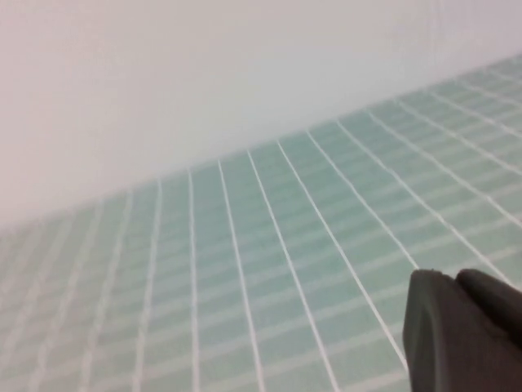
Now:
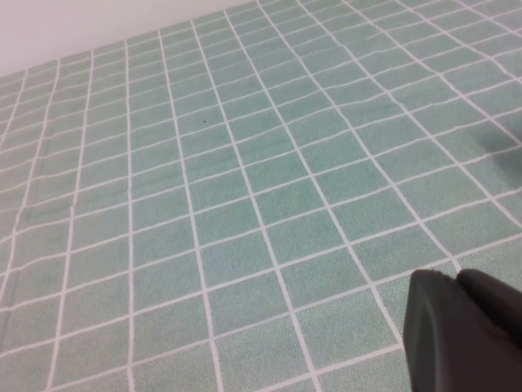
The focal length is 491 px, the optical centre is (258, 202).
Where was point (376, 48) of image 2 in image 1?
[423, 173]
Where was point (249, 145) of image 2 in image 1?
[307, 270]
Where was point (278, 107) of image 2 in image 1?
[333, 231]
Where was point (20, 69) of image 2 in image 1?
[96, 198]
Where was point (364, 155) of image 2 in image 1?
hidden
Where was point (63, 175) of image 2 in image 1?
[134, 301]
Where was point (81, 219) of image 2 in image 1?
[151, 346]
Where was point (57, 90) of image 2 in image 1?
[129, 217]
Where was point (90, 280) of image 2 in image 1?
out of view
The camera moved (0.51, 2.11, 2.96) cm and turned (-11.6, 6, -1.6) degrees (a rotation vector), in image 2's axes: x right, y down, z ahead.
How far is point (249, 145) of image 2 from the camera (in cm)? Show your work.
Same point in image 1: (307, 270)
Lens distortion: small
With the camera's turn undone = (307, 270) rotated by (11.6, -6, 1.6) degrees = (255, 171)
Disparity in y = 171 − 145 = 26 px
Pixels from centre = 171 − 202 = -31 px
Depth = (focal length × move down − pixels from centre × move ahead) / disparity = (491 × 2.11 − (-31) × 2.96) / 26 = (1036.01 − (-91.76)) / 26 = 1127.77 / 26 = 43.4 cm
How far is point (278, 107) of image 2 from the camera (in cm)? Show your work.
Same point in image 1: (333, 231)
Lens distortion: small
With the camera's turn undone = (333, 231) rotated by (11.6, -6, 1.6) degrees = (282, 133)
Disparity in y = 133 − 107 = 26 px
Pixels from centre = 133 − 202 = -69 px
Depth = (focal length × move down − pixels from centre × move ahead) / disparity = (491 × 2.11 − (-69) × 2.96) / 26 = (1036.01 − (-204.24)) / 26 = 1240.25 / 26 = 47.7 cm
